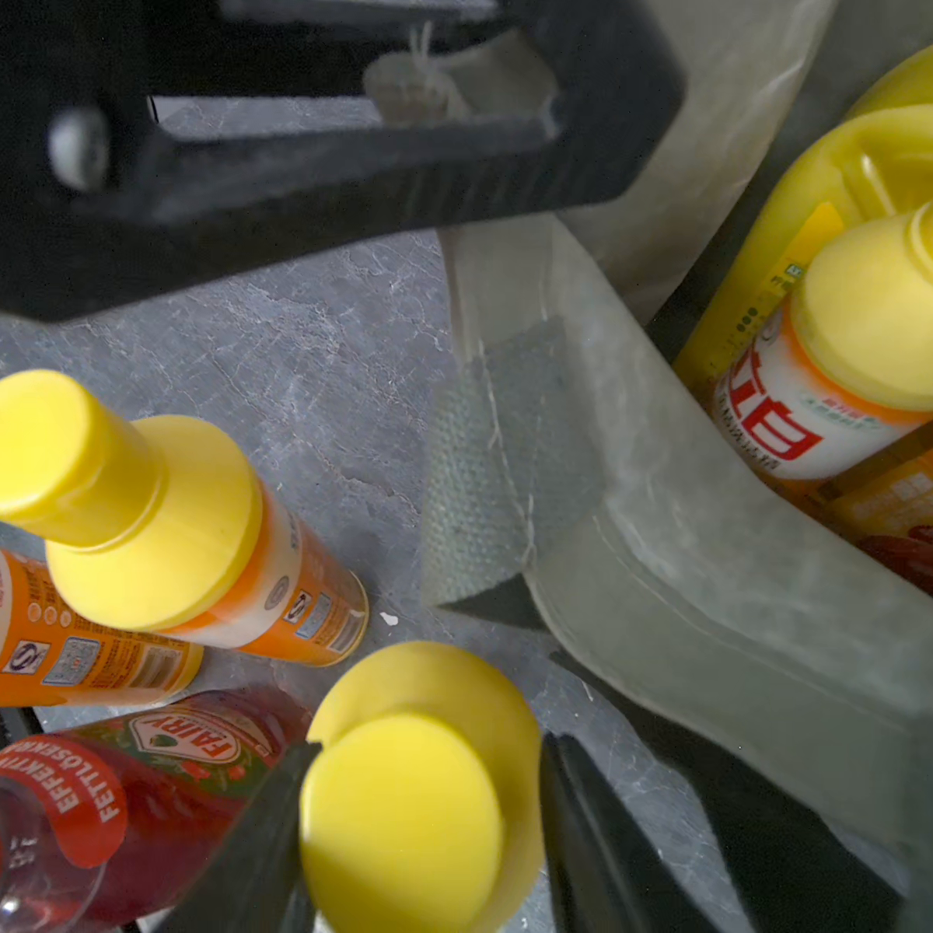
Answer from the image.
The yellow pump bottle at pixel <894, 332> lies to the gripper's right.
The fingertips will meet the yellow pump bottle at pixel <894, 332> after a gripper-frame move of 0.116 m right, 0.057 m up and 0.070 m forward.
